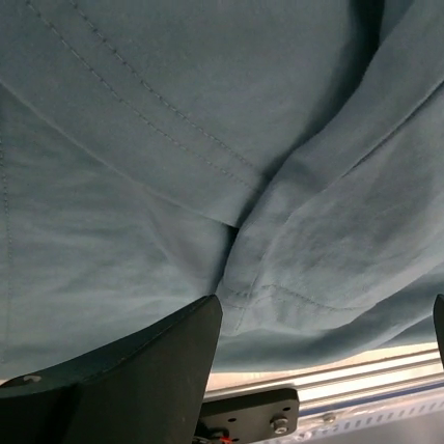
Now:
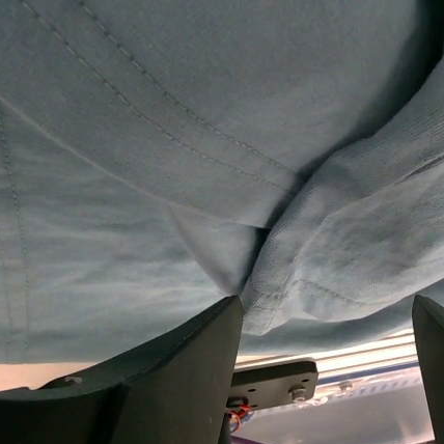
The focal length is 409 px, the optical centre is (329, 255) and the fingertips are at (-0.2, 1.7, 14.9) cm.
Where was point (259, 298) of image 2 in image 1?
[229, 295]
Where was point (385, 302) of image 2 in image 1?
[356, 308]
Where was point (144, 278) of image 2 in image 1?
[124, 286]
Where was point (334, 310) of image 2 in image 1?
[306, 317]
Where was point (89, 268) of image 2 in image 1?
[72, 275]
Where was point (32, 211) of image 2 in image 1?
[21, 214]
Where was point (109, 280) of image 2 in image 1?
[90, 289]
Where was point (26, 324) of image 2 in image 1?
[5, 336]
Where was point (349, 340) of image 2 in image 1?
[325, 356]
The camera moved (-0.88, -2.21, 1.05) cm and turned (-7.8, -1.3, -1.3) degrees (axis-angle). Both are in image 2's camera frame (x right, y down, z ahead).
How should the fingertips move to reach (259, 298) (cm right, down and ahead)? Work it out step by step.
In image 1: (229, 295)
Lens distortion: small
Corrected for the turn = (229, 295) rotated by (7.8, 1.3, 1.3) degrees = (239, 237)
Shift in y = 237 - 298 = -61 px
Pixels from centre = 237 - 255 = -18 px
Depth = (focal length × move down - pixels from centre × move ahead) / shift = (409 × (-2.21) - (-18) × 1.05) / (-61) = (-903.89 - (-18.9)) / (-61) = -884.99 / (-61) = 14.5 cm
Right of the camera = (x - centre x) × depth / focal length = (259 - 329) × 14.5 / 409 = -2.5 cm
Down from the camera = (y - centre y) × depth / focal length = (298 - 255) × 14.5 / 409 = 1.5 cm
From the fingertips = (right, down, depth) - fingertips = (-2.5, 1.5, 14.5) - (-0.2, 1.7, 14.9) = (-2.3, -0.2, -0.4) cm
Would the fingertips close on that exact spot? maybe
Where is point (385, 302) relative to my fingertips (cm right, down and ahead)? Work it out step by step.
In image 1: (356, 308)
Lens distortion: small
Corrected for the turn = (356, 308) rotated by (7.8, 1.3, 1.3) degrees = (365, 253)
Shift in y = 253 - 302 = -49 px
Pixels from centre = 253 - 255 = -2 px
Depth = (focal length × move down - pixels from centre × move ahead) / shift = (409 × (-2.21) - (-2) × 1.05) / (-49) = (-903.89 - (-2.1)) / (-49) = -901.79 / (-49) = 18.4 cm
Right of the camera = (x - centre x) × depth / focal length = (385 - 329) × 18.4 / 409 = 2.5 cm
Down from the camera = (y - centre y) × depth / focal length = (302 - 255) × 18.4 / 409 = 2.1 cm
From the fingertips = (right, down, depth) - fingertips = (2.5, 2.1, 18.4) - (-0.2, 1.7, 14.9) = (2.7, 0.4, 3.5) cm
Would the fingertips close on that exact spot? no
